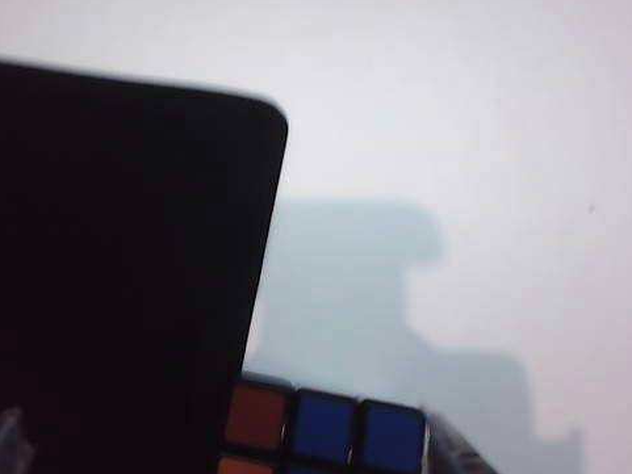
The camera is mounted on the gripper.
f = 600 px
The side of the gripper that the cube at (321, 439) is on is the right.
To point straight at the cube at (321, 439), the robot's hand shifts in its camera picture down.
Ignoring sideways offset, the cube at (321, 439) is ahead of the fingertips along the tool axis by 1.8 inches.
